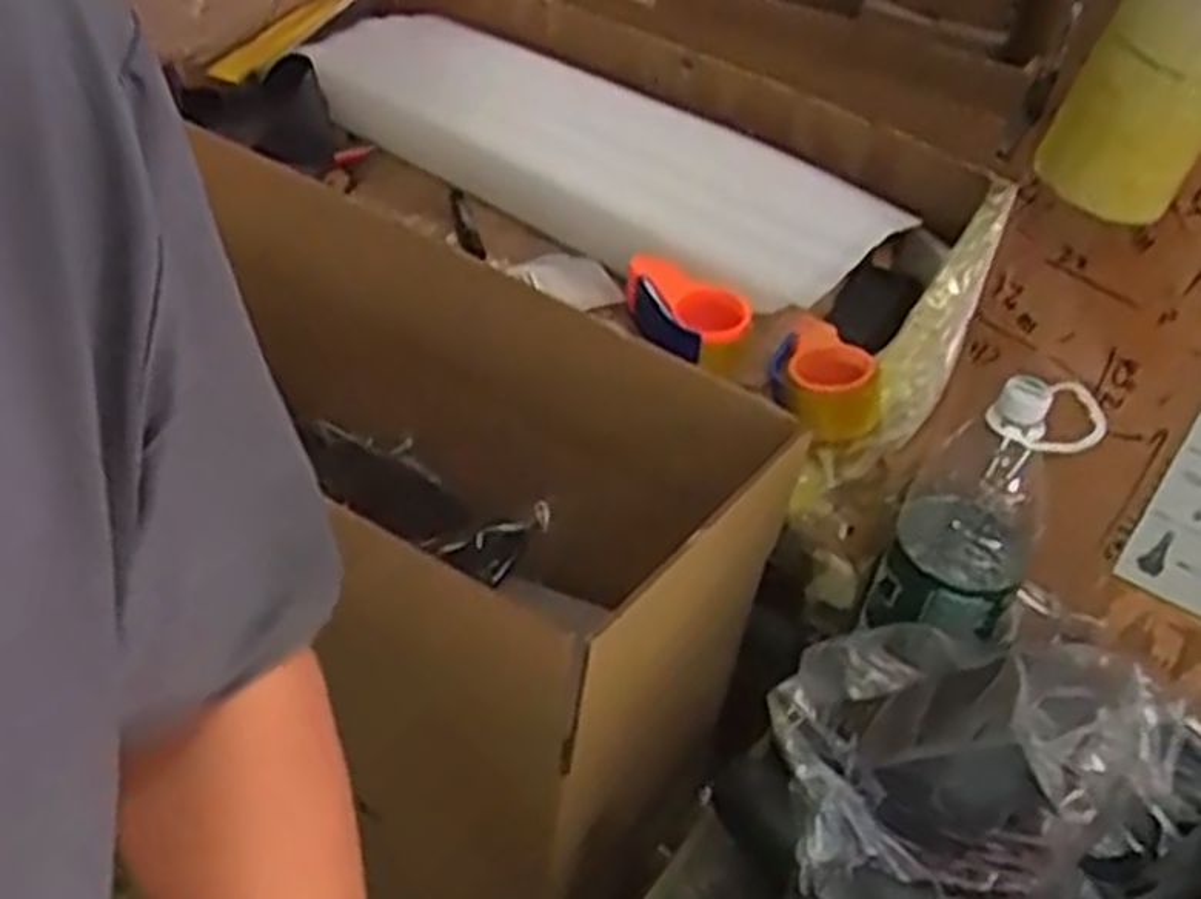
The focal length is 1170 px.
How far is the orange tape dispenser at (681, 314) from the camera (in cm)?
114.3
